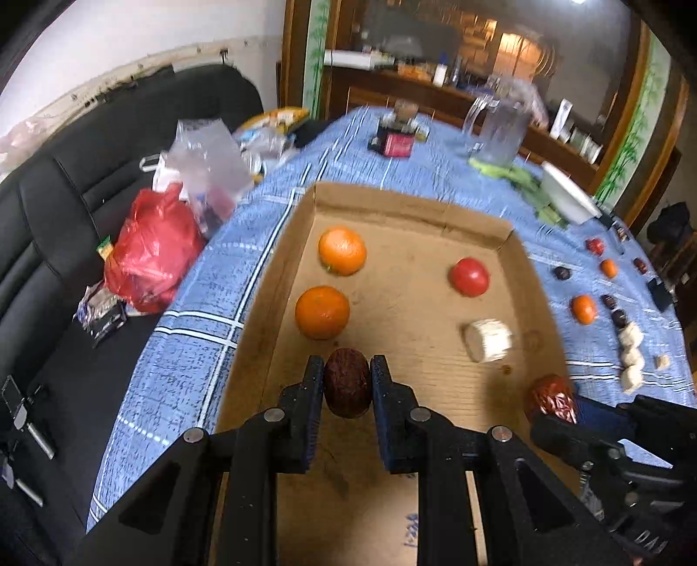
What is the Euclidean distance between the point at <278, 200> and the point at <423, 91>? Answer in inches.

36.1

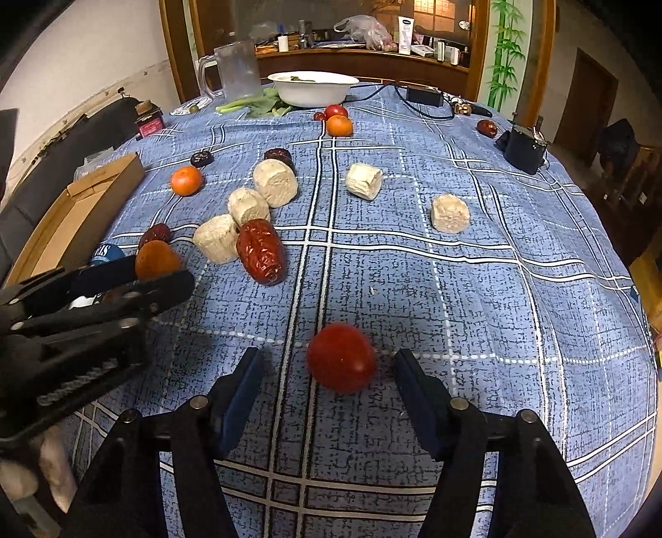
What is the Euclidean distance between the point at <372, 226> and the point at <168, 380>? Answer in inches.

6.7

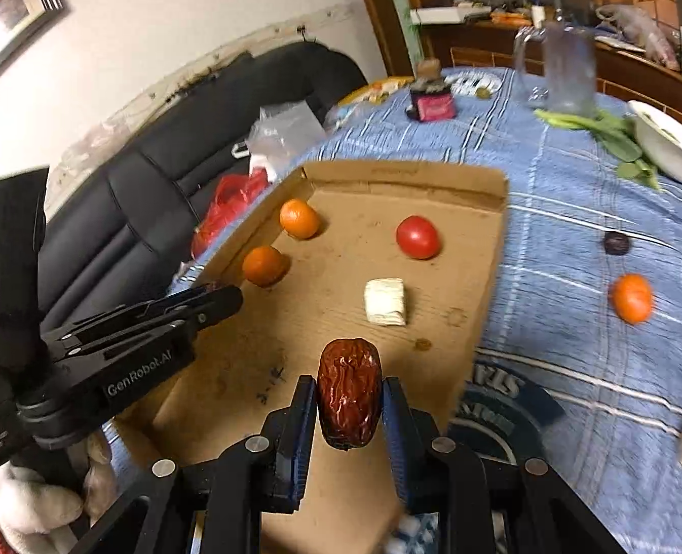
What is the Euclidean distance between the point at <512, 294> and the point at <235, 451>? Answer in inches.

7.3

